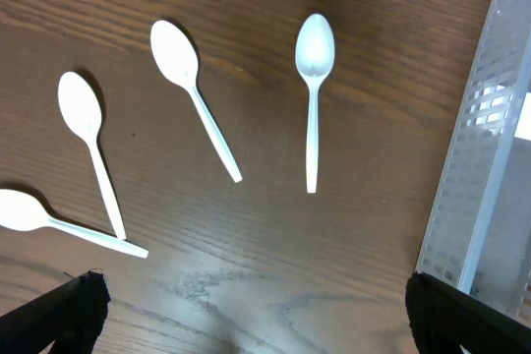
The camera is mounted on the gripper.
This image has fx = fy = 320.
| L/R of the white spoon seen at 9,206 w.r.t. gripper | Left. |
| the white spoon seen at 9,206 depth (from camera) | 31.0 centimeters. |
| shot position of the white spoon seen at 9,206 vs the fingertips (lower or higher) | Higher. |
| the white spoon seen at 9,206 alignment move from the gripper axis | 24.0 centimeters left, 9.0 centimeters down. |
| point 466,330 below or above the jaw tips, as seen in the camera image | Below. |
